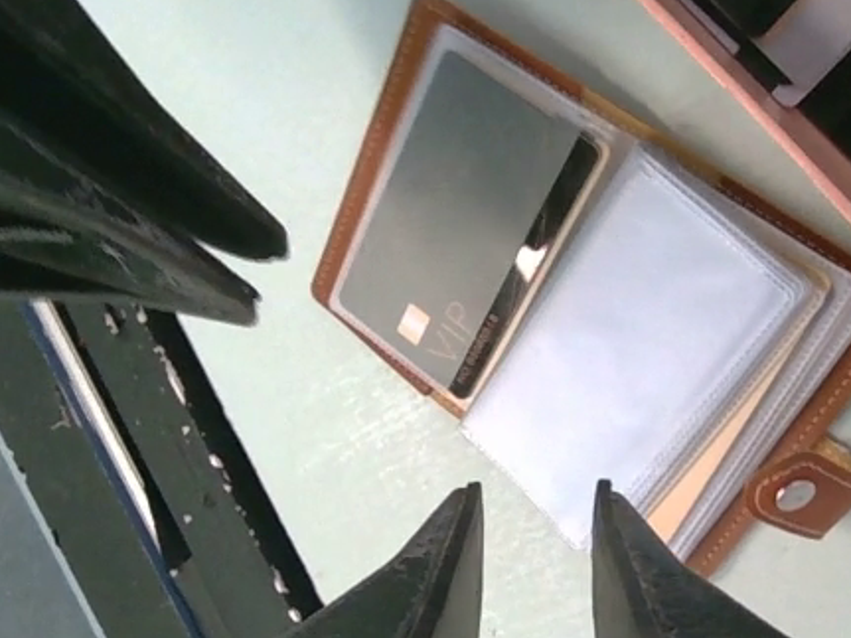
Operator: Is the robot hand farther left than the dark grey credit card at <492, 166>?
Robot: no
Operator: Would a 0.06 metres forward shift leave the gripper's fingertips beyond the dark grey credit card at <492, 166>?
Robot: no
